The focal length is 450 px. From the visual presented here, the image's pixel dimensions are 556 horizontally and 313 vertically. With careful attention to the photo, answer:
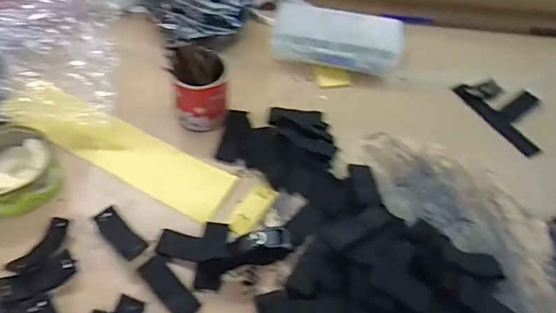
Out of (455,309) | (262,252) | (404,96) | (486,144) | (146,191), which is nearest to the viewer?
(455,309)

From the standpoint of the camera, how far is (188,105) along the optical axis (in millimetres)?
496

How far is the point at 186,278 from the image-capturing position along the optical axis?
40.9 centimetres

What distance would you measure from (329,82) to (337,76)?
13 mm

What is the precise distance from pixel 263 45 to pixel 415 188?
28.8 cm

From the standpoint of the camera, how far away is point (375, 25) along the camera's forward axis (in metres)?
0.609

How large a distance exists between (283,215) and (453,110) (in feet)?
0.909

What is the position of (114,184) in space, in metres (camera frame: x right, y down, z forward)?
(-0.173, 0.030, 0.470)

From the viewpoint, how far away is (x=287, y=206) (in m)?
0.458

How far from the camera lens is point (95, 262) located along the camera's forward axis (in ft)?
1.331

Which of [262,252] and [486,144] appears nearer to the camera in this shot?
[262,252]

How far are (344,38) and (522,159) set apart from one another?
0.265m

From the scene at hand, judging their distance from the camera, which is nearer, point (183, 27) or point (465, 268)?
point (465, 268)

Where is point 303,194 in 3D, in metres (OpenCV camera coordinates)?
(0.025, 0.038, 0.462)

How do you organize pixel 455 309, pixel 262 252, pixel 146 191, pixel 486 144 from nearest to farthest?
pixel 455 309
pixel 262 252
pixel 146 191
pixel 486 144

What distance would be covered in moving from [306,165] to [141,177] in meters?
0.177

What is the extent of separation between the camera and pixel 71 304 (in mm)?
383

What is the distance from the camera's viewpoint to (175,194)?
471mm

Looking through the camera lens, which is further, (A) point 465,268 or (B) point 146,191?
(B) point 146,191

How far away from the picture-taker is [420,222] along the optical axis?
451mm

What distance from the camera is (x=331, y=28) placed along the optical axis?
618mm

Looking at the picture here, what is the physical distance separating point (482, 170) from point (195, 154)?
0.321 m

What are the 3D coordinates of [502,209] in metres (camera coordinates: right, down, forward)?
(0.231, 0.055, 0.483)
